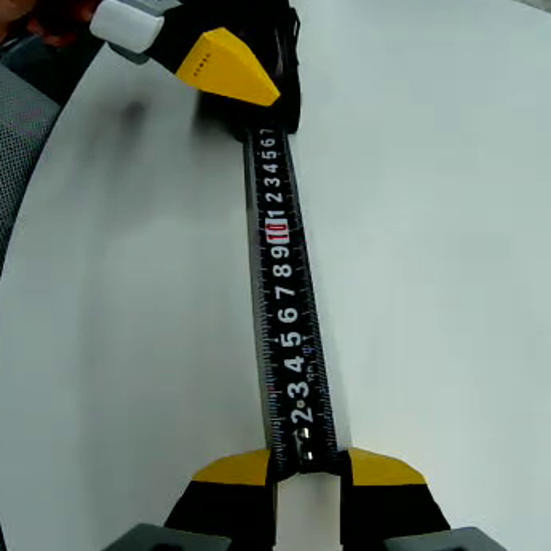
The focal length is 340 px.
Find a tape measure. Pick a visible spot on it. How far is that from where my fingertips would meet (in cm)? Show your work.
Where the fingertips would meet: pixel (321, 436), depth ≈ 12.5 cm
Tape measure: pixel (297, 401), depth ≈ 11.1 cm
Forward = object depth - fingertip depth = 11.1 - 12.5 = -1.4 cm
Right of the fingertips ≈ -0.9 cm
Down from the fingertips ≈ -2.0 cm
Straight-line distance = √(forward² + right² + down²) = √((-1.4)² + (-0.9)² + (-2.0)²) = 2.6 cm
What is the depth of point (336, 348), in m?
0.14
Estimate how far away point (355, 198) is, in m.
0.16
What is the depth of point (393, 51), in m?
0.21
